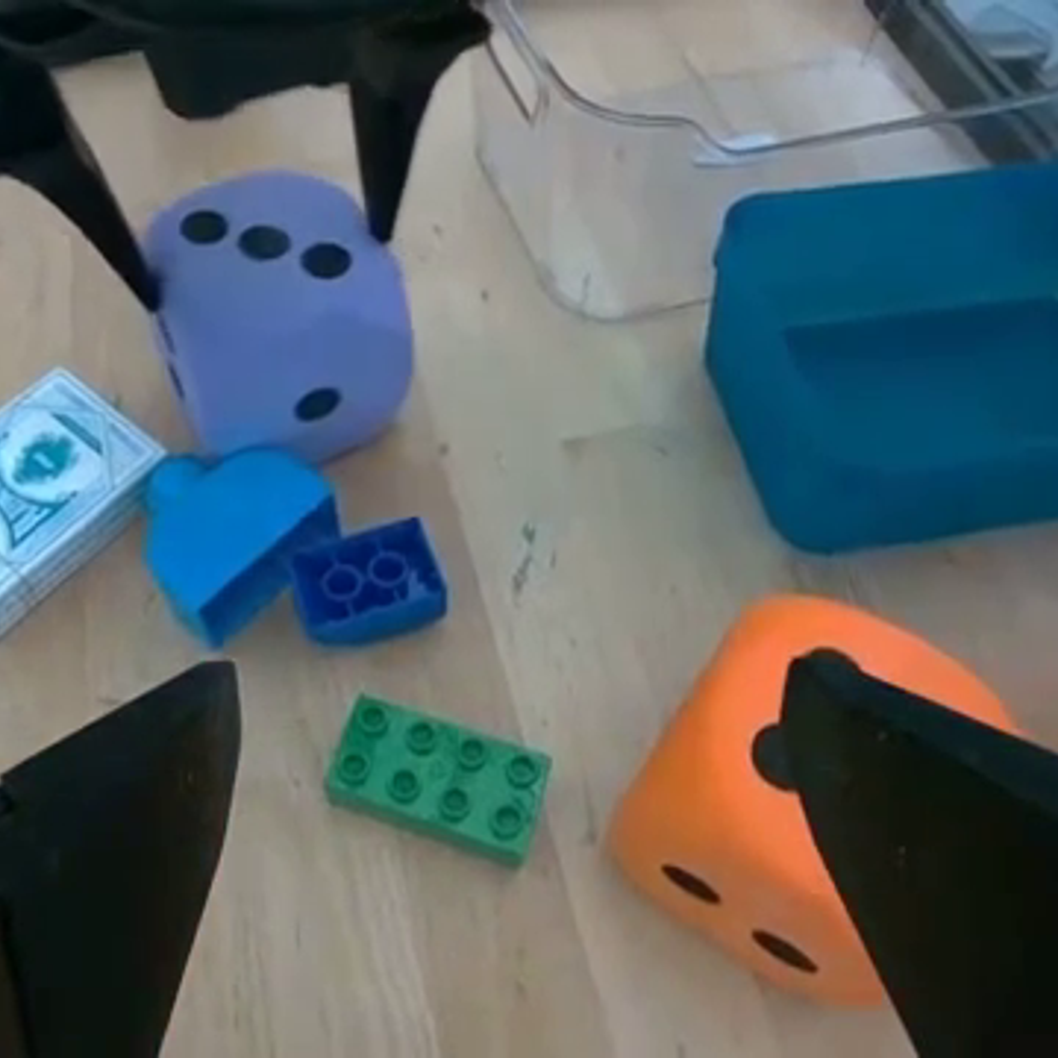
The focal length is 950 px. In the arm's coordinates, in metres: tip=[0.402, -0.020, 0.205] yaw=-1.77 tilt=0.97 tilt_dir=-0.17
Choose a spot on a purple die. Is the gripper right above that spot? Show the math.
Purple die: at (271, 310)
Where the gripper would land: (482, 998)
Error right in the image ~ -0.063 m
Error up in the image ~ 0.194 m
Image right, in the arm's axes = (cos(yaw), sin(yaw)) = (cos(-1.77), sin(-1.77)) = (-0.198, -0.980)
Image up, in the arm's axes = (-sin(yaw), cos(yaw)) = (0.980, -0.198)
Move = error right * image right + error up * image up = -0.063 * (-0.198, -0.980) + 0.194 * (0.980, -0.198) = (0.203, 0.023) m
Target = tip + move = (0.402, -0.020) + (0.203, 0.023) = (0.605, 0.003) m
Distance to move = sqrt(0.203**2 + 0.023**2) = 0.204 m
Lined up (within 0.02 m)? 0.204 >= 0.02, so no
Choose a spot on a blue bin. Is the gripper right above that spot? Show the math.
Blue bin: at (1000, 371)
Where the gripper would land: (482, 998)
Error right in the image ~ 0.223 m
Error up in the image ~ 0.233 m
Image right, in the arm's axes = (cos(yaw), sin(yaw)) = (cos(-1.77), sin(-1.77)) = (-0.198, -0.980)
Image up, in the arm's axes = (-sin(yaw), cos(yaw)) = (0.980, -0.198)
Move = error right * image right + error up * image up = 0.223 * (-0.198, -0.980) + 0.233 * (0.980, -0.198) = (0.184, -0.265) m
Target = tip + move = (0.402, -0.020) + (0.184, -0.265) = (0.586, -0.285) m
Distance to move = sqrt(0.184**2 + (-0.265)**2) = 0.323 m
Lined up (within 0.02 m)? 0.323 >= 0.02, so no
